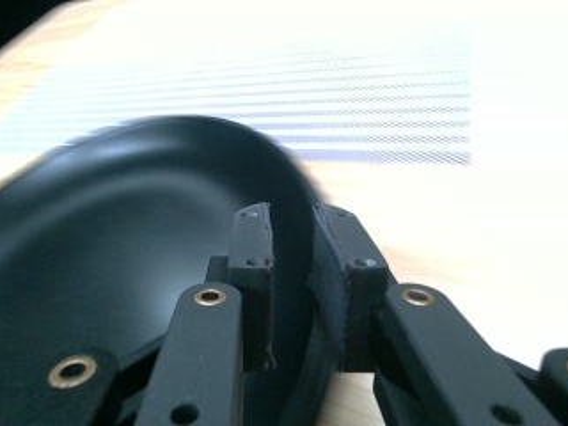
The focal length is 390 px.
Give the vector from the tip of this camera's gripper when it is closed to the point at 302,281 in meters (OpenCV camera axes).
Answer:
(0.005, 0.016, 0.027)

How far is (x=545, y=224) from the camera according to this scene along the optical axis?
166 mm

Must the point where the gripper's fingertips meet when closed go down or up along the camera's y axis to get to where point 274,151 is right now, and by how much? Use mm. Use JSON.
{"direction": "up", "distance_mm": 36}

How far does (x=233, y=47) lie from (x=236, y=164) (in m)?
0.206

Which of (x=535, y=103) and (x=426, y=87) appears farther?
(x=426, y=87)

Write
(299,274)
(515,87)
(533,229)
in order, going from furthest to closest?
(515,87) > (533,229) > (299,274)

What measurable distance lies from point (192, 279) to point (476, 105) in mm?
179

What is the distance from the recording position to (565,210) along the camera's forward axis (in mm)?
168

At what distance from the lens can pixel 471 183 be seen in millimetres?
188

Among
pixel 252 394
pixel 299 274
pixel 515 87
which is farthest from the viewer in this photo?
pixel 515 87

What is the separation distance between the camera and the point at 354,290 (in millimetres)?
75

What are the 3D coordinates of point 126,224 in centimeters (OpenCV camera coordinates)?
(-8.5, 0.6, 20.3)

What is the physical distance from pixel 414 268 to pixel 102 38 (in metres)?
0.488

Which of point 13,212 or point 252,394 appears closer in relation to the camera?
point 252,394

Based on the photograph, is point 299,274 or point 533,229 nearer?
point 299,274

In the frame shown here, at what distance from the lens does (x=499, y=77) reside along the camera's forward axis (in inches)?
9.04

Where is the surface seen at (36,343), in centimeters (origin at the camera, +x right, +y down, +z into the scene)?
(-11.8, 6.2, 17.5)

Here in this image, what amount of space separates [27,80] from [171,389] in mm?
547

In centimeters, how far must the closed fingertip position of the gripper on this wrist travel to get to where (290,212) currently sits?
5.1

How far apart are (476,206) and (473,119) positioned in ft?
0.200

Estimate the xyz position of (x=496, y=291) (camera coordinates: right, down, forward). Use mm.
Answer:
(81, 31, 153)

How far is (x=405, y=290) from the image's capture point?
7.4 centimetres

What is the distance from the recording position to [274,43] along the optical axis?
332 mm

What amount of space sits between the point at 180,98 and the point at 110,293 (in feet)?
0.624

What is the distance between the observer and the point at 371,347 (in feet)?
0.250

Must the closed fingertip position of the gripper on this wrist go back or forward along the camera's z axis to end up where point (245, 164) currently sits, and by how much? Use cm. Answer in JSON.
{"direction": "forward", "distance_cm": 7.4}

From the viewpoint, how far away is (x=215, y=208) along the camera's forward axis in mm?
190
